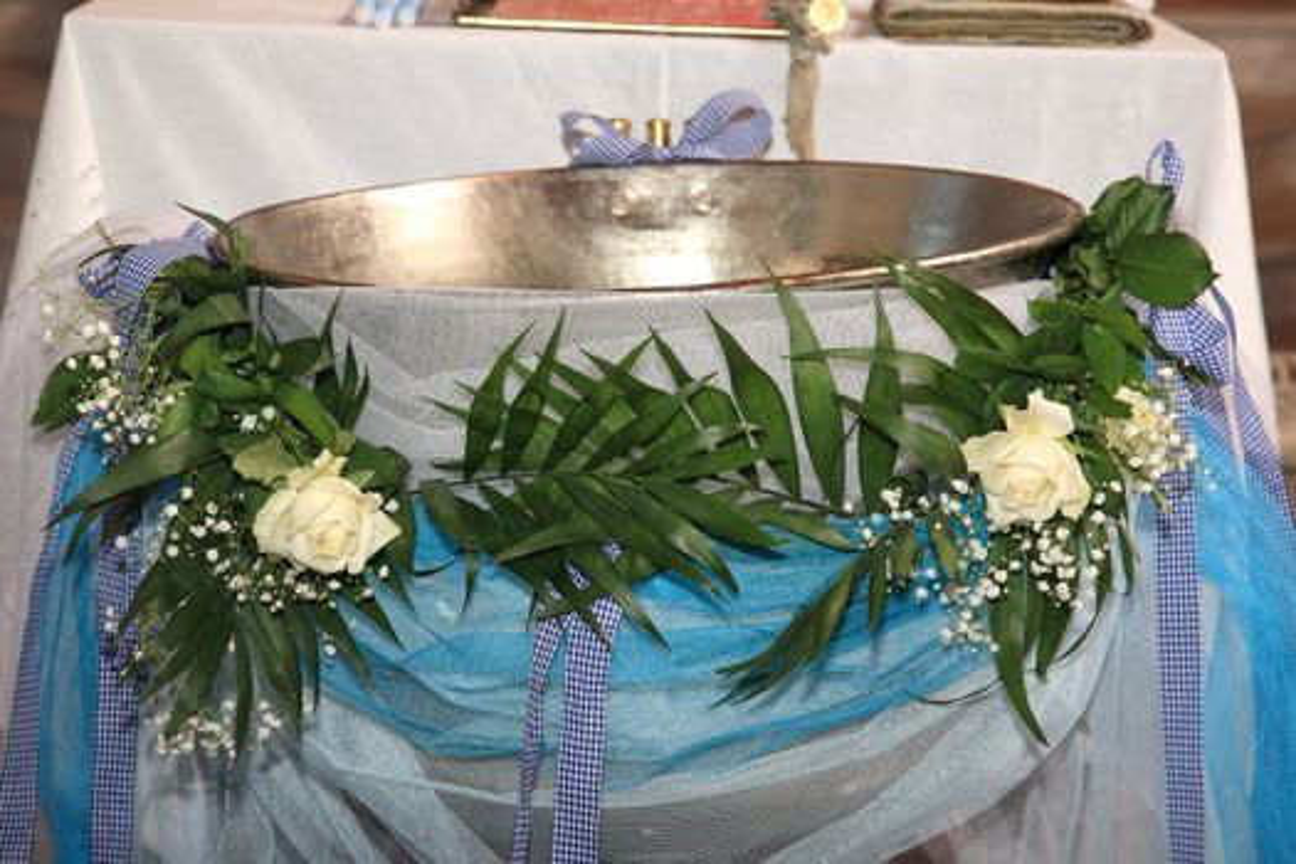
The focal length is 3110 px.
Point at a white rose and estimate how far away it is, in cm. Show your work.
Pixel: (324, 519)
Opposite edges: (257, 514), (398, 527)
Size in the image = sqrt((398 - 257)**2 + (527 - 514)**2) = 142 px
True size ~ 8.8 cm
Distance = focal length * true size / size in the image = 3110 * 8.8 / 142 = 192.7 cm
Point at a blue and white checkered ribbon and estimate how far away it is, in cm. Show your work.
Pixel: (697, 144)
Opposite edges: (571, 146), (771, 124)
Size in the image = sqrt((771 - 571)**2 + (146 - 124)**2) = 201 px
True size ~ 16.6 cm
Distance = focal length * true size / size in the image = 3110 * 16.6 / 201 = 256.8 cm
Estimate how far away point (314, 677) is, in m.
2.007
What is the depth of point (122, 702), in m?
2.113
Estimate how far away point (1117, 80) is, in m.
2.650
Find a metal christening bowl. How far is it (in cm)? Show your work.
Pixel: (665, 230)
Opposite edges: (250, 238), (1080, 216)
Size in the image = sqrt((1080 - 250)**2 + (238 - 216)**2) = 830 px
True size ~ 66.6 cm
Distance = focal length * true size / size in the image = 3110 * 66.6 / 830 = 249.5 cm
